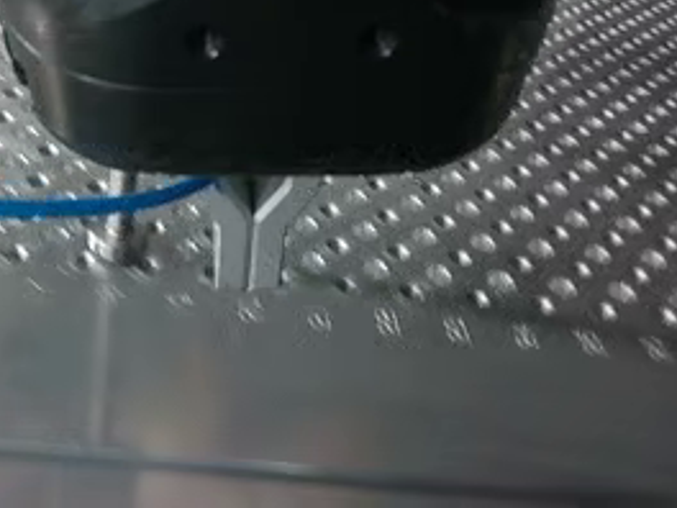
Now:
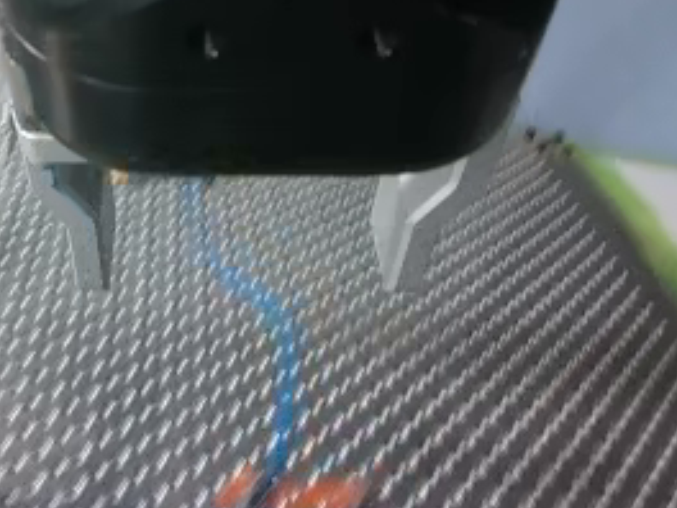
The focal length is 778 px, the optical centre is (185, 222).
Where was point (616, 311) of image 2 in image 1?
out of view
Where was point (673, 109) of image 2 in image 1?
out of view
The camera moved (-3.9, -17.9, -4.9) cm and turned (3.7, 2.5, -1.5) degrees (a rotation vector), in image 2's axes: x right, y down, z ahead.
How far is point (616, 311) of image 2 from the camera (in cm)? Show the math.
In image 1: out of view, so can't triangulate
Depth by eye ≈ 59.4 cm
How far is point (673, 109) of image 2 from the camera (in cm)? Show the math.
In image 1: out of view, so can't triangulate
Depth by eye ≈ 93.2 cm
